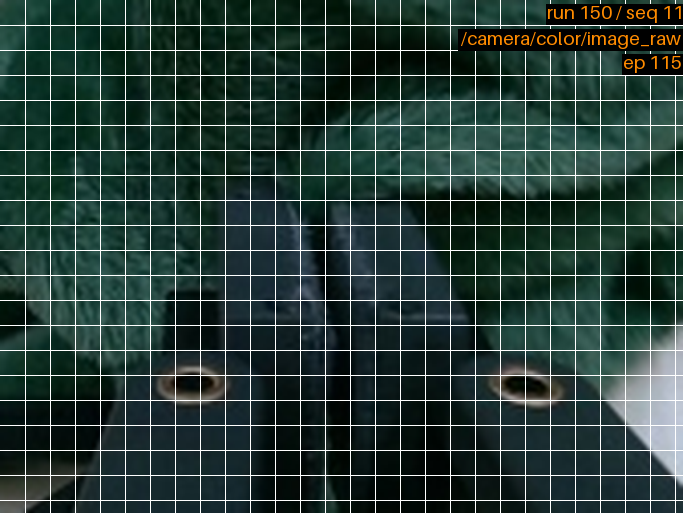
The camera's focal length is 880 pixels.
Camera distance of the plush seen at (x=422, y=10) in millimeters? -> 91
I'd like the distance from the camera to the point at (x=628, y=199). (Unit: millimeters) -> 104
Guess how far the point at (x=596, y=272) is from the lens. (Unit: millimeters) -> 116
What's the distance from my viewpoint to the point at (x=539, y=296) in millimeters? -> 112
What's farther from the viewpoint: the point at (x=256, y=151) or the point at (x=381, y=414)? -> point at (x=256, y=151)
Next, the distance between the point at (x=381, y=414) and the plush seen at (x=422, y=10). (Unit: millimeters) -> 41
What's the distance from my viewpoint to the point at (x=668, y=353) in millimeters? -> 170
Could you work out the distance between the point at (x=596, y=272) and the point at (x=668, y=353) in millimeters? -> 63
